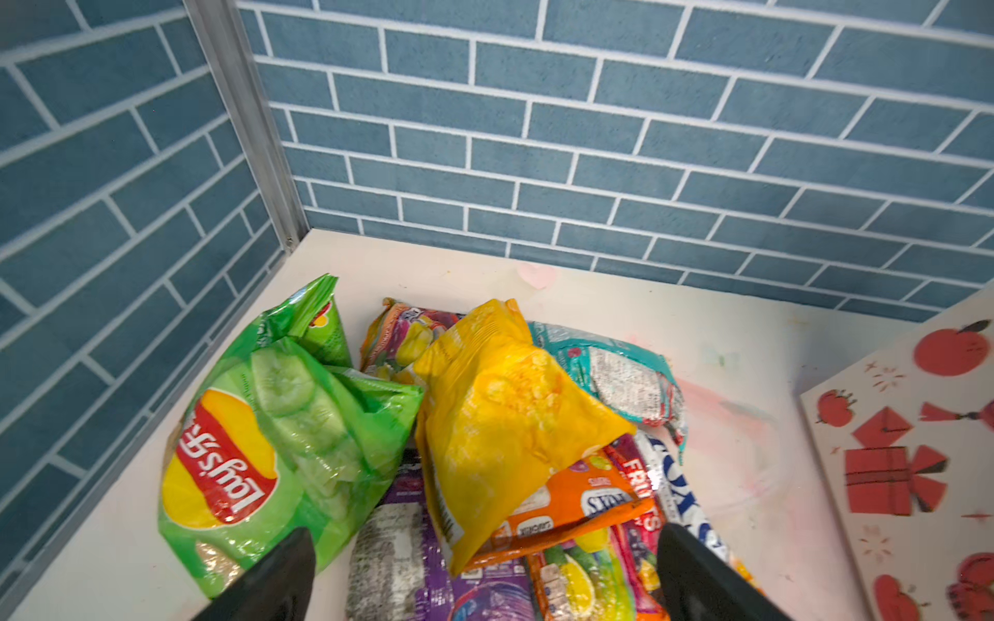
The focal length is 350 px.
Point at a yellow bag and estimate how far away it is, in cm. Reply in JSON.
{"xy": [509, 423], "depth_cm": 17.4}
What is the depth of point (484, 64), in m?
0.344
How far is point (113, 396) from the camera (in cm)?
31.1
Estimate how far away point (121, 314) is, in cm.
30.8
